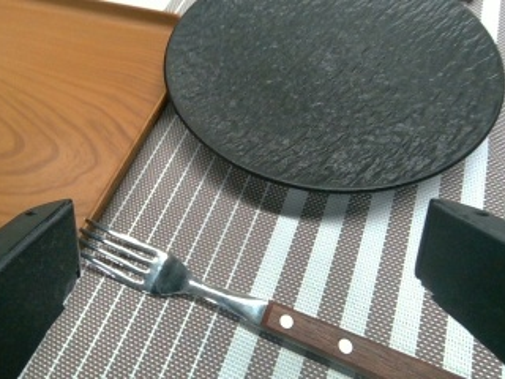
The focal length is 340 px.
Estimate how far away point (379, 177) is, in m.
0.178
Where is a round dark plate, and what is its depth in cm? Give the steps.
Location: (338, 92)
Opposite edges: (171, 96), (502, 96)
Span in pixels = 502 - 171 = 331 px
Physical span ~ 19.3 cm
Depth = focal length * physical span / span in pixels = 340 * 19.3 / 331 = 19.8 cm
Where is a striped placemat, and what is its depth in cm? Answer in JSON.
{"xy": [316, 250], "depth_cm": 18.3}
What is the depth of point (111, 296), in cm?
17.9
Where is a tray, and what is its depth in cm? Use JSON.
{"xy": [22, 90], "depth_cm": 25.5}
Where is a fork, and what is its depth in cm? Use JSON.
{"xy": [141, 266], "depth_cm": 18.6}
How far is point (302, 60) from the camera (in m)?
0.234
